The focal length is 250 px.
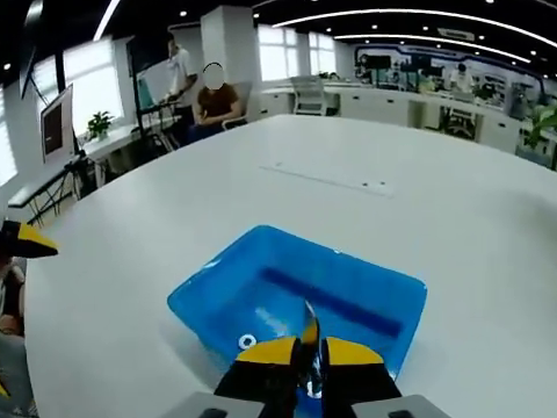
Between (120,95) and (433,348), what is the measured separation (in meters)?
4.355

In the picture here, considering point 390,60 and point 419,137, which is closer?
point 419,137

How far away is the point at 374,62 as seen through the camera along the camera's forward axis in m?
3.546

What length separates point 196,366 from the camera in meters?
0.169

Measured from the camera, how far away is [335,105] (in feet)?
8.196

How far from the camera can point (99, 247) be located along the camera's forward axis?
1.098ft

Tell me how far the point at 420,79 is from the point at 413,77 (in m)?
0.135

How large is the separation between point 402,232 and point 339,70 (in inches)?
225.78

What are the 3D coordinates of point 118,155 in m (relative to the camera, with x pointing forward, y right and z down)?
(2.045, -1.618, -0.542)

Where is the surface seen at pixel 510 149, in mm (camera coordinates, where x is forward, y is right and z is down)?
(1339, 1941, -544)

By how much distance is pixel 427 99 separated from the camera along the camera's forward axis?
74.30 inches

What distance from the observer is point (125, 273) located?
27.7cm

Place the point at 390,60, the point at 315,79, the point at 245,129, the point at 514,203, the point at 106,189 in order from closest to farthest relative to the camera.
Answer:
the point at 514,203
the point at 106,189
the point at 245,129
the point at 315,79
the point at 390,60

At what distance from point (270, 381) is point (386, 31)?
584.9 centimetres

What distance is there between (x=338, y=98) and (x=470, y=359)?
269.1 centimetres

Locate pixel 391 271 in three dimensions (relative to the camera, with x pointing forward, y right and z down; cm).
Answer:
(16.8, 8.5, 4.7)

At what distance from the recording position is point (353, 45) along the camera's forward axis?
15.491 feet

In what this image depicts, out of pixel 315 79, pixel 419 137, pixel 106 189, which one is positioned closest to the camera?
pixel 106 189

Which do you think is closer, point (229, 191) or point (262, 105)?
point (229, 191)

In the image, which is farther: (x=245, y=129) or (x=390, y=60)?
(x=390, y=60)

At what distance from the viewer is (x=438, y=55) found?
3621mm

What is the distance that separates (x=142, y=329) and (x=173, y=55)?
2.606 m

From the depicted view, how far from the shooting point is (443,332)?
0.522 ft
